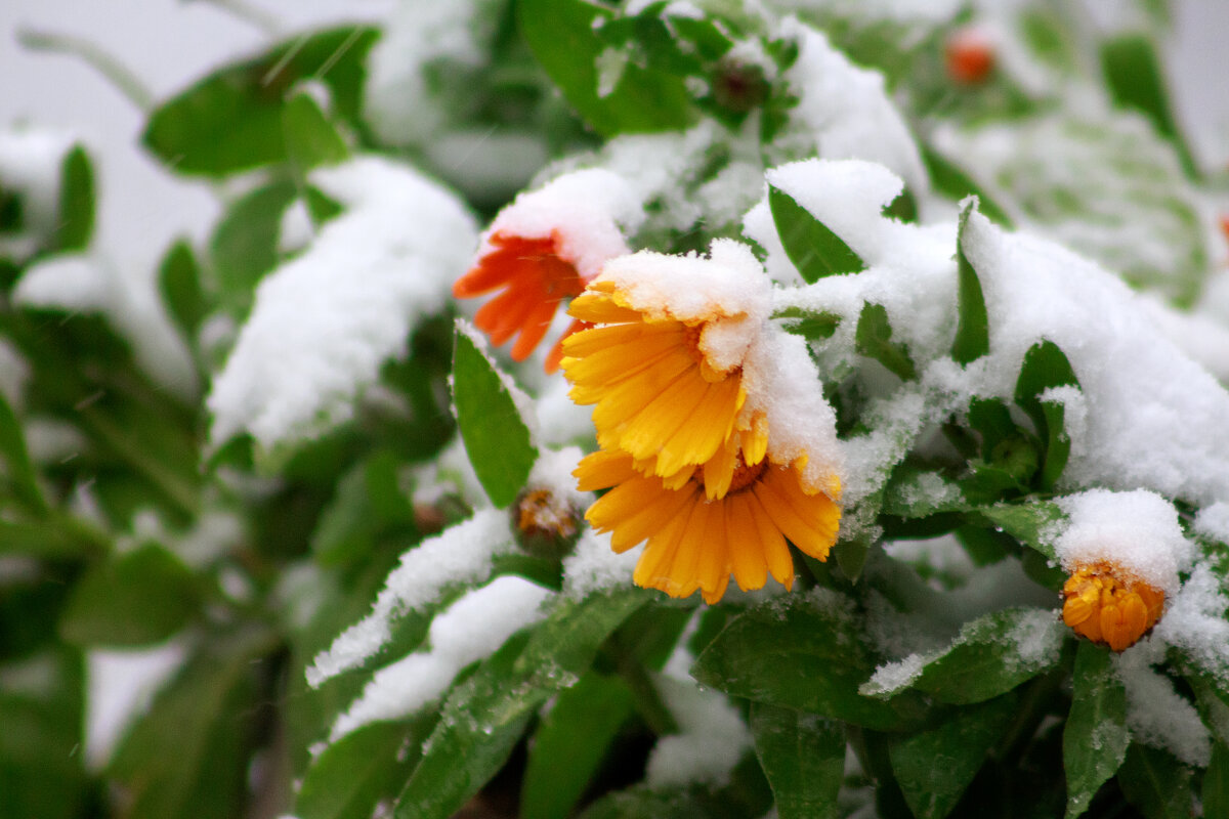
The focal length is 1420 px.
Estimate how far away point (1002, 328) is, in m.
0.274
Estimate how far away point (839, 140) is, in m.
0.329
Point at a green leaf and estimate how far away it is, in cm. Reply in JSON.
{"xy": [803, 660], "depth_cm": 26.1}
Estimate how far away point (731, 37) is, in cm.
32.2
